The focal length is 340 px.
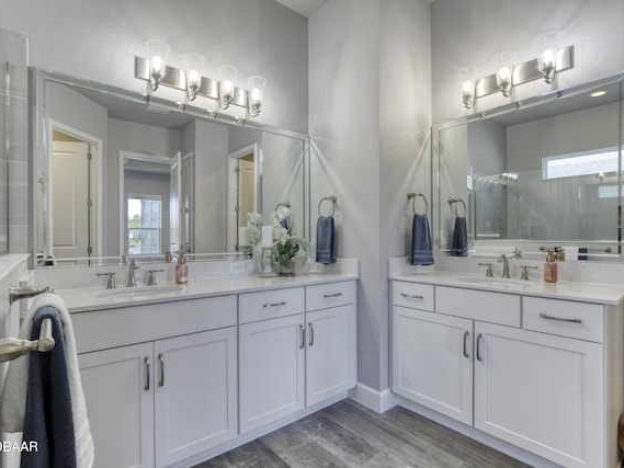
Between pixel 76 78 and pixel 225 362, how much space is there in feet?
5.43

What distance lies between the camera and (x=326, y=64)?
2.67 m

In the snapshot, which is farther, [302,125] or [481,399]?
[302,125]

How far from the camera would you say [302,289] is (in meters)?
2.04

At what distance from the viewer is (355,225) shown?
2.40 m

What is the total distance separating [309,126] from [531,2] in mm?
1635

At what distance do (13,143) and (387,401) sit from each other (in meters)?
2.53

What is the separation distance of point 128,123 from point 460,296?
2148 millimetres

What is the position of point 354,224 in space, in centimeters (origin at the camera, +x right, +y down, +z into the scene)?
(30, -7, 241)

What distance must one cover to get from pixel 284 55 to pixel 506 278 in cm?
231

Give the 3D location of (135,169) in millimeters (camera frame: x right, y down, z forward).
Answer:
(-1036, -379, 1935)

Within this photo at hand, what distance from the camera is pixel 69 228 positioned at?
170 cm

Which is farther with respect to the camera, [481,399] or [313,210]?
[313,210]

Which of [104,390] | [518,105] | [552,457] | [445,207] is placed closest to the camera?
[104,390]

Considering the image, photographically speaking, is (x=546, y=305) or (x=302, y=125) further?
(x=302, y=125)

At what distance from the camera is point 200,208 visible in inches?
86.1

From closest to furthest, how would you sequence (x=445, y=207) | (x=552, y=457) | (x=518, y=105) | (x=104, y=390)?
(x=104, y=390), (x=552, y=457), (x=518, y=105), (x=445, y=207)

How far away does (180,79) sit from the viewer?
2089 mm

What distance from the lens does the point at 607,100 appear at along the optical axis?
189 centimetres

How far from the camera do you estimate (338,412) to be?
2.22 m

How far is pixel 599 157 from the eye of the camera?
1933 mm

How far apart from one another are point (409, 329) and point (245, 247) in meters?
1.24

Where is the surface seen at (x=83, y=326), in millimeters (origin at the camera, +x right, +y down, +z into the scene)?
(-896, 362, 1289)
